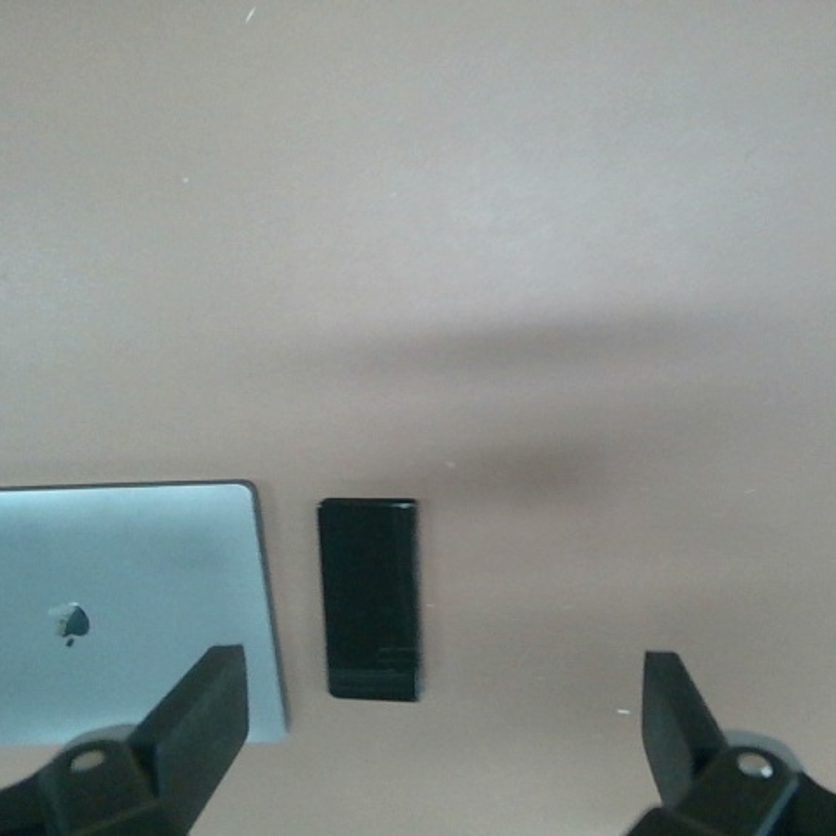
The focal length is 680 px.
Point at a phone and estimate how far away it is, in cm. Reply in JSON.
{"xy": [368, 598], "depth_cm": 49.6}
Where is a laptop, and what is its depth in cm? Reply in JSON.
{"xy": [103, 612], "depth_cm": 50.9}
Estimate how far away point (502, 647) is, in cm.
50.6
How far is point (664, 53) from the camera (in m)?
0.413
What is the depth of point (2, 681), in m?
0.528
